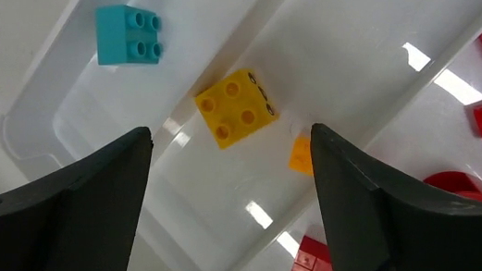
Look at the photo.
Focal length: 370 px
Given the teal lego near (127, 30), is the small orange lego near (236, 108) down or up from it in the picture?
Down

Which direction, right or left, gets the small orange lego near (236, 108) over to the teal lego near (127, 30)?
Left

